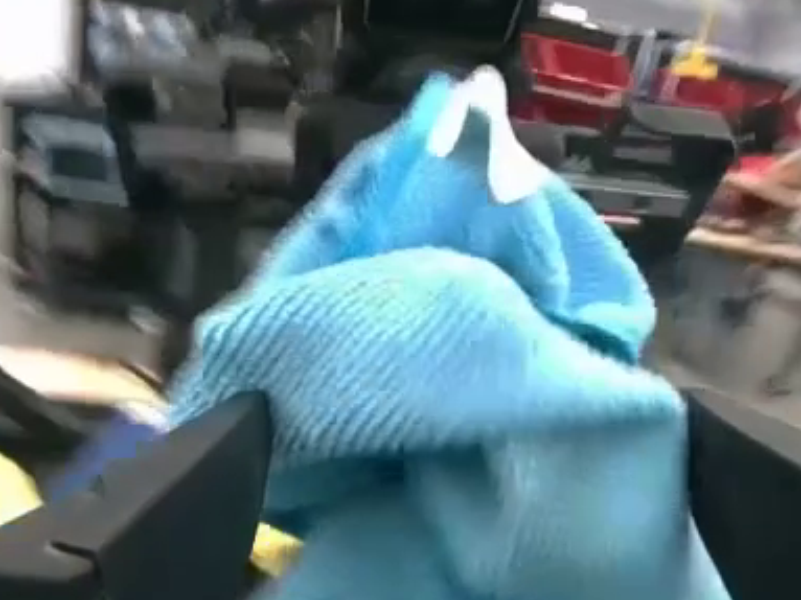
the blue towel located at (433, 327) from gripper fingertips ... 21 millimeters
